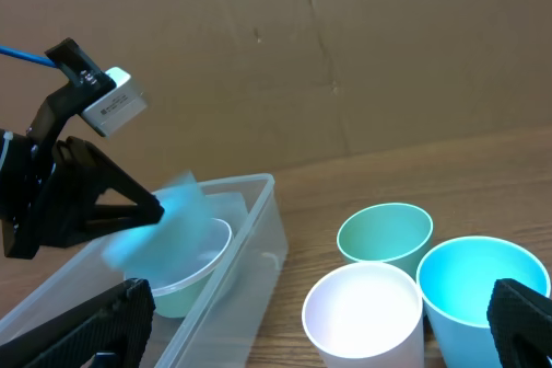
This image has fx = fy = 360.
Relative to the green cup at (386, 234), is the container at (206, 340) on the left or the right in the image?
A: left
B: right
A
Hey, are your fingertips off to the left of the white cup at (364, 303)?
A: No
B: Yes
B
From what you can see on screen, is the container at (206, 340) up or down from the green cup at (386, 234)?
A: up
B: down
B
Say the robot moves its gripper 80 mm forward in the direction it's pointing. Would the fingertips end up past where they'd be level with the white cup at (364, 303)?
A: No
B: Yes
A
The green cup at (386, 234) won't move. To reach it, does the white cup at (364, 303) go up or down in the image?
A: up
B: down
A
